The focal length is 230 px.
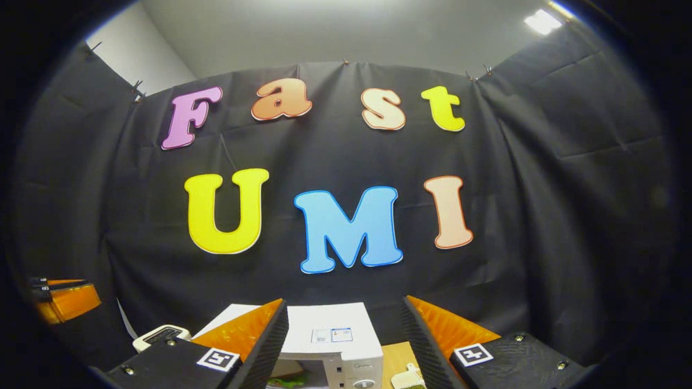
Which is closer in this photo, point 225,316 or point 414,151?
point 225,316

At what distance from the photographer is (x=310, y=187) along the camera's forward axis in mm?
707

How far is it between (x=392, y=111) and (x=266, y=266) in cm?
78.5

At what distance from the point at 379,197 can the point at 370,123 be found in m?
0.310

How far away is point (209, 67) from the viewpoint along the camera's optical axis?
1518 millimetres

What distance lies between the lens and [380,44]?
1546 millimetres

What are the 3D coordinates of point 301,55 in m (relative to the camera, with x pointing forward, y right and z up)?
(1.648, -0.395, 1.488)

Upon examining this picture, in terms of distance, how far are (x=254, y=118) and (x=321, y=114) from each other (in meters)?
0.245

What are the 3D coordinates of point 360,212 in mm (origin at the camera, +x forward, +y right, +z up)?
(721, 48, -67)

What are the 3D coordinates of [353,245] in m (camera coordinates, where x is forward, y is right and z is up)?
(0.698, 0.025, -0.188)

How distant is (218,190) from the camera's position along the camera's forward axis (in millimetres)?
642

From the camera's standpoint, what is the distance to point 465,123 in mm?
847

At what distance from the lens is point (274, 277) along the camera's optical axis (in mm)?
633

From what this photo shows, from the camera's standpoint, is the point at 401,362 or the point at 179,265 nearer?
the point at 401,362

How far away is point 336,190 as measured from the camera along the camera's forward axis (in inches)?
28.34

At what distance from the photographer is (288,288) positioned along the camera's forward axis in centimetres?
63.5

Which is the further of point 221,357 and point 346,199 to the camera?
point 346,199

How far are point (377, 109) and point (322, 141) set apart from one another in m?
0.264

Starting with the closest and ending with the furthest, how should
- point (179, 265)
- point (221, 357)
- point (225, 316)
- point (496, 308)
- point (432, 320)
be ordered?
1. point (221, 357)
2. point (432, 320)
3. point (225, 316)
4. point (179, 265)
5. point (496, 308)

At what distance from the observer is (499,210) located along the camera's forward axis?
75.0cm

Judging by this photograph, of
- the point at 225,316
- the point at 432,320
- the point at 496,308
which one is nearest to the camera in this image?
the point at 432,320

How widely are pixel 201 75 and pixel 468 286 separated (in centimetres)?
281.2

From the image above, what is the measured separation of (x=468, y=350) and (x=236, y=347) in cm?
10.6
